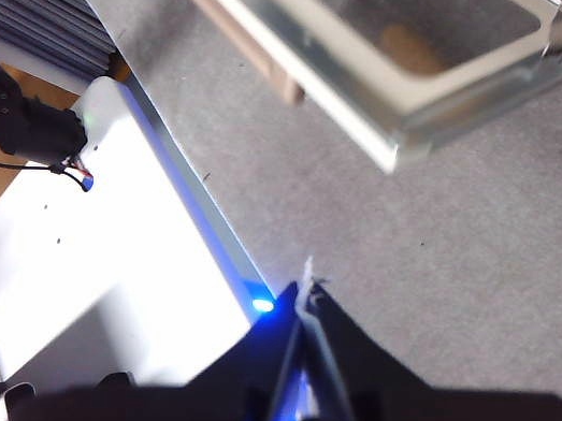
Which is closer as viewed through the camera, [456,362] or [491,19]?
[456,362]

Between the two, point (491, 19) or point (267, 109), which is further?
point (267, 109)

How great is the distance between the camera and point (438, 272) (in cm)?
30.4

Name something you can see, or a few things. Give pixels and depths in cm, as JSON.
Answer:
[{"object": "table", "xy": [470, 265], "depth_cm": 29.4}]

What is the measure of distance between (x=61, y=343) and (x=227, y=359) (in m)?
0.461

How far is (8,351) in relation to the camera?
0.533 meters

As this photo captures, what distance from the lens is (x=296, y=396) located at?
109 millimetres

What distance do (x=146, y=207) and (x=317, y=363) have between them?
0.383m

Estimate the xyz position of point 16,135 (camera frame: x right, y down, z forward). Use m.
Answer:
(-0.244, -0.070, 0.464)

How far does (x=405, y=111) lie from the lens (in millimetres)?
203

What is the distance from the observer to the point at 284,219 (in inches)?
14.77

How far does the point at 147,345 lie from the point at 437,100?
330 millimetres

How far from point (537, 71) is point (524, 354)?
15.5 centimetres

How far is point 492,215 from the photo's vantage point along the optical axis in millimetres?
291

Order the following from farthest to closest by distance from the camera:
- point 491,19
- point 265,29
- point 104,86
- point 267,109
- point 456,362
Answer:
point 104,86, point 267,109, point 491,19, point 456,362, point 265,29

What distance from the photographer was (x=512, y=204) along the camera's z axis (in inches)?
11.27

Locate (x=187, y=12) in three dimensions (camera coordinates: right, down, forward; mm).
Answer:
(-91, -195, 478)

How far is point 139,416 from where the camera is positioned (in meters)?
0.055
